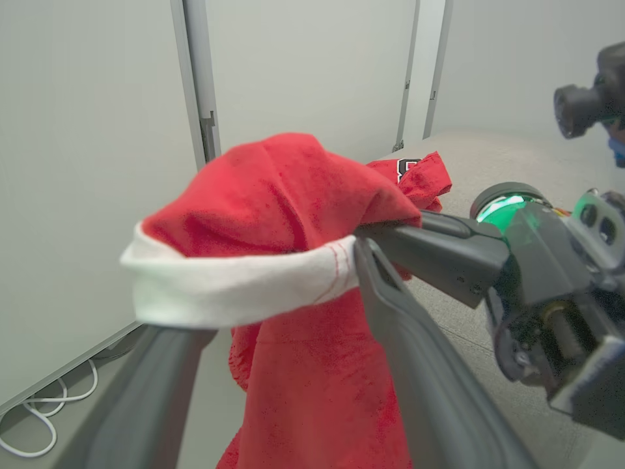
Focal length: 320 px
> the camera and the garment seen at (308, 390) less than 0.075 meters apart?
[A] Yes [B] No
[B]
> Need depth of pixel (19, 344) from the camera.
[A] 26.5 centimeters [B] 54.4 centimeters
[B]
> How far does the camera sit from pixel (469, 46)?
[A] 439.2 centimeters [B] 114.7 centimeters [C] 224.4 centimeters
[B]
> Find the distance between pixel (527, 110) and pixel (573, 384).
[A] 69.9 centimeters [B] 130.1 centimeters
[B]
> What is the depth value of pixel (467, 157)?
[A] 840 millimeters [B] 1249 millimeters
[A]
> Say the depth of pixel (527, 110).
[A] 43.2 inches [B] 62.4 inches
[A]
